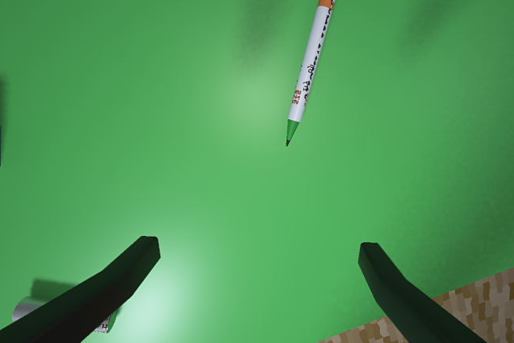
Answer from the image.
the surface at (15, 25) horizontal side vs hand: left
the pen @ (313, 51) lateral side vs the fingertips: right
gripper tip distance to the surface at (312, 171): 10.3 centimeters
